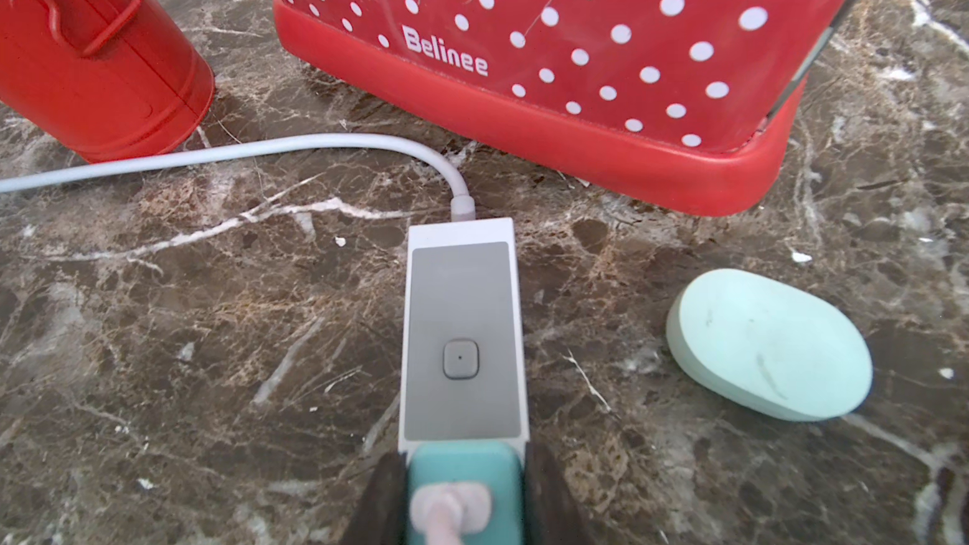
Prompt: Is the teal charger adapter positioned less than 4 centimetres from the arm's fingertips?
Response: yes

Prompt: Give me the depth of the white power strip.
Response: 15.3 centimetres

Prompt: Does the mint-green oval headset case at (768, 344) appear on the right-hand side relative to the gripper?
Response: yes

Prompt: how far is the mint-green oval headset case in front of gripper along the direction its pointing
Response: 4.8 centimetres

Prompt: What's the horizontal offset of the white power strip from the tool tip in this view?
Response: 0.3 centimetres to the left

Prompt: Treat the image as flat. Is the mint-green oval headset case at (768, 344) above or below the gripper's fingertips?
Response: above

